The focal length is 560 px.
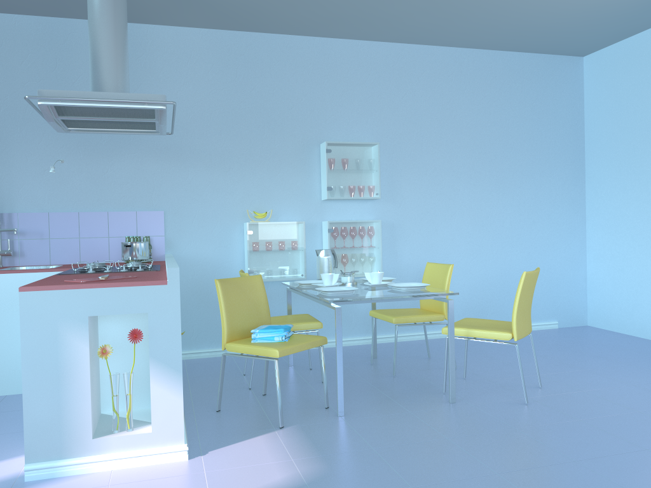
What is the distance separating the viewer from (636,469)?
7.02 ft

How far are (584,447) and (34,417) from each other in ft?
7.34

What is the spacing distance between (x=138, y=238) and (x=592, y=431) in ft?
9.89

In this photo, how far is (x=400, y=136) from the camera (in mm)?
4728

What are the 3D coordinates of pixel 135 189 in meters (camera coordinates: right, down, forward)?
(-1.40, -0.40, 4.15)

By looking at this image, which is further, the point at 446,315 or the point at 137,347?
the point at 446,315

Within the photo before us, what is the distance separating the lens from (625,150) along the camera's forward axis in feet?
15.6

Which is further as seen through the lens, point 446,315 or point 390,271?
point 390,271

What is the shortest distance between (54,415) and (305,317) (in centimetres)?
176

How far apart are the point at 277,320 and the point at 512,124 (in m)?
2.88

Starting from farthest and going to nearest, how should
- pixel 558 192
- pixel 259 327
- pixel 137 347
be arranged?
pixel 558 192
pixel 259 327
pixel 137 347

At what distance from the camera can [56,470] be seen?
220 centimetres

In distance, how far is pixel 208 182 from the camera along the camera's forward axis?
4.29 m

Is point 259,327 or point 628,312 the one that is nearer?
point 259,327

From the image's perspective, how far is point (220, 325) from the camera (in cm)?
433

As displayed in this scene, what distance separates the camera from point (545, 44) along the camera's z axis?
191 inches

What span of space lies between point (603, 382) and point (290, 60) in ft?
10.4

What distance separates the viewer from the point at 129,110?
2926 millimetres

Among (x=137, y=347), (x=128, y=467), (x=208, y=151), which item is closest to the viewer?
(x=128, y=467)

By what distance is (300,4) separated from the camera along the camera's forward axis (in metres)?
3.86

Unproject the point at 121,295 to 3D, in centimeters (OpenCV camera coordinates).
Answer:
(-82, 21, 227)

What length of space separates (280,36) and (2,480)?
351 cm

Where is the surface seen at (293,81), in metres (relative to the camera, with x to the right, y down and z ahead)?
(-0.25, -1.29, 4.47)
